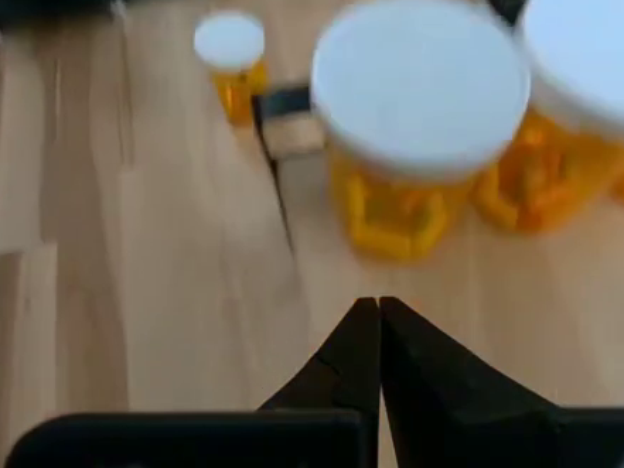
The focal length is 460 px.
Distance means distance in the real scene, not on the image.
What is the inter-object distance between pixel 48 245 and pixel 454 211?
28.4 centimetres

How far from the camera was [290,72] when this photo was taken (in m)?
0.365

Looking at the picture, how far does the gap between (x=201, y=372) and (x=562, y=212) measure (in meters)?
0.220

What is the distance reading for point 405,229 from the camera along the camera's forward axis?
14.0cm

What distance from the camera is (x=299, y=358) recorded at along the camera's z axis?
27.9cm

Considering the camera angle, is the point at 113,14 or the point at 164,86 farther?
the point at 113,14

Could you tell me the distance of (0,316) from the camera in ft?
0.995

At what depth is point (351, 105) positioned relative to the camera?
89mm

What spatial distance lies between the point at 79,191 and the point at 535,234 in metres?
0.305

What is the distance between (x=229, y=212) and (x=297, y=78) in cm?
12.3

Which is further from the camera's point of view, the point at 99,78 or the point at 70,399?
the point at 99,78

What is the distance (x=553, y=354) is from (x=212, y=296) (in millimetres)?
216

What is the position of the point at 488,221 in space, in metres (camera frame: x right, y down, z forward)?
(0.057, -0.004, 0.146)

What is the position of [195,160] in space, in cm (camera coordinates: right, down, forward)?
(-8.3, -5.3, 33.9)

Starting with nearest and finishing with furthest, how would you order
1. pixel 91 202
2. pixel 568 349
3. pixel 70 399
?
pixel 568 349 → pixel 70 399 → pixel 91 202

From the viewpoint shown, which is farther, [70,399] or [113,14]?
[113,14]

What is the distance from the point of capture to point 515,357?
0.129m

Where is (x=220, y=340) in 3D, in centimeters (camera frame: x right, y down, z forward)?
(-5.6, 6.5, 28.7)

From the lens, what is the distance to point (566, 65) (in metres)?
0.092

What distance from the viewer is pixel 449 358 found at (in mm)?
72

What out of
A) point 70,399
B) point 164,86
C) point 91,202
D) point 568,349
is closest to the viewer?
point 568,349

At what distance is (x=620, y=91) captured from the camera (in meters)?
0.089

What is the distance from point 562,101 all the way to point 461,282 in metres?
0.064
